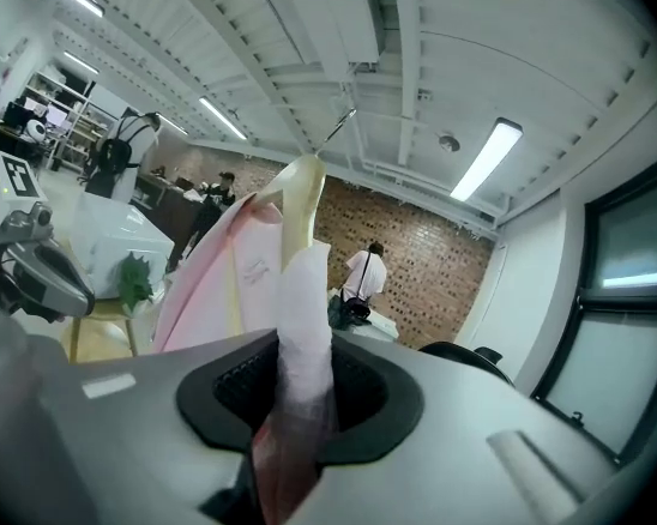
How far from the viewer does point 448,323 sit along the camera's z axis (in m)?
2.238

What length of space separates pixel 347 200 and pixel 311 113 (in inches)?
56.51

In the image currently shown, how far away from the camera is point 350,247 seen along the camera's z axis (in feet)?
8.874

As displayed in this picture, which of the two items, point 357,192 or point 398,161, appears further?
point 357,192

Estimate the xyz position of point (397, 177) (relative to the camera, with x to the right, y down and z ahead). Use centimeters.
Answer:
(98.5, -115.7, 229.9)

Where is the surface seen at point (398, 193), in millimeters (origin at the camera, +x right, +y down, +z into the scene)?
(1061, -1003, 2502)

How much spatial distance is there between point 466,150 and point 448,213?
943mm

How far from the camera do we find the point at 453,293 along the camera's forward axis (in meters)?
2.260

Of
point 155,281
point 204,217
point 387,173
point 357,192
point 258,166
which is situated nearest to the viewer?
point 155,281

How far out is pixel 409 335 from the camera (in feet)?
7.765

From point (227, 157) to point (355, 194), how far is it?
357.3 cm

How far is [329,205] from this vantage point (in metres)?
2.861

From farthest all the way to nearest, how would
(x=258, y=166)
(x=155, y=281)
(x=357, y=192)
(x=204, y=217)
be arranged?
(x=258, y=166), (x=357, y=192), (x=204, y=217), (x=155, y=281)

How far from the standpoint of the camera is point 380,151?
2.277 meters

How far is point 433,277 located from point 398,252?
0.595m

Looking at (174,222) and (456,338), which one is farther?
(456,338)

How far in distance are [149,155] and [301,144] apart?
4.433 metres

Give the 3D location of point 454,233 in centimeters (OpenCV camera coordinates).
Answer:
(181.7, -38.1, 231.6)

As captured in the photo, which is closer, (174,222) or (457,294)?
(174,222)

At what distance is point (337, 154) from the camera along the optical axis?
2859mm

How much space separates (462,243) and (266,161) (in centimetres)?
388.3

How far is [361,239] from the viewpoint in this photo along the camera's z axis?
2.673 m

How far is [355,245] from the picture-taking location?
2.688 metres
